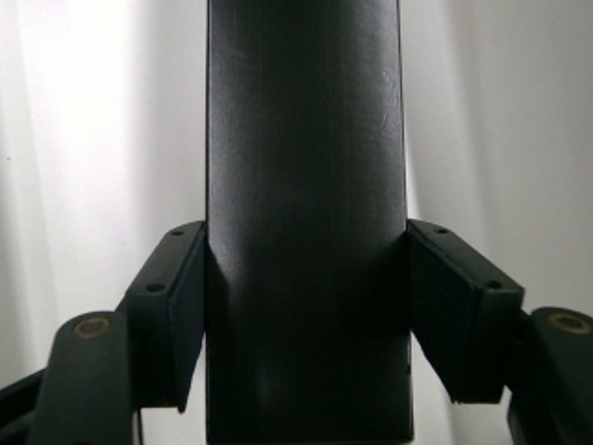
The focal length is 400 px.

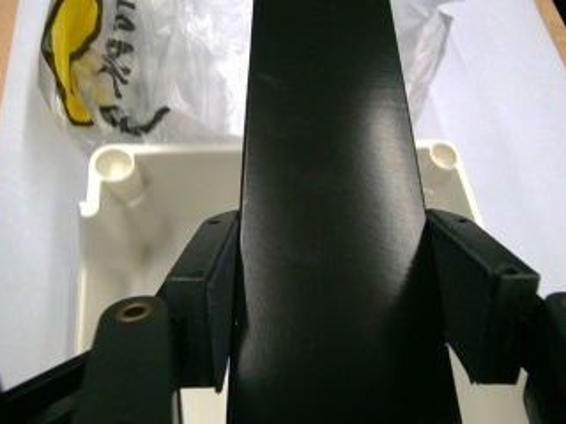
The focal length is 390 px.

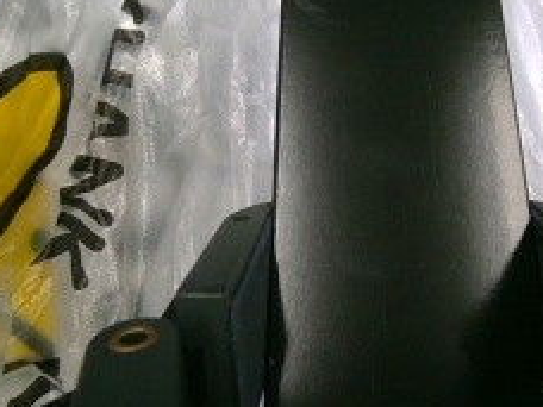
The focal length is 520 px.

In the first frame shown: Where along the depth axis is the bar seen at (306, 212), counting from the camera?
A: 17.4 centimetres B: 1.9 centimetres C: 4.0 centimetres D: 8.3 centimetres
D: 8.3 centimetres
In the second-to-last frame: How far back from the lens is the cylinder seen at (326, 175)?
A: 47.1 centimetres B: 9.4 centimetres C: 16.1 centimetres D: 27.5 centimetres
B: 9.4 centimetres
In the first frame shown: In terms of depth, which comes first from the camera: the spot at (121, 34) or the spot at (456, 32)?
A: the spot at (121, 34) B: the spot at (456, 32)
A: the spot at (121, 34)
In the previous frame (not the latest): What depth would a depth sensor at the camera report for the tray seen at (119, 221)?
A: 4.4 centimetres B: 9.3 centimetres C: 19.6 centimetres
C: 19.6 centimetres
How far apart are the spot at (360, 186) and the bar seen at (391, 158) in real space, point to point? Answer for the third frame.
0.7 centimetres.
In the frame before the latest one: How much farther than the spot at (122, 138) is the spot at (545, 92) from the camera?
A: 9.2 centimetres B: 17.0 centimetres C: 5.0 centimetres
B: 17.0 centimetres
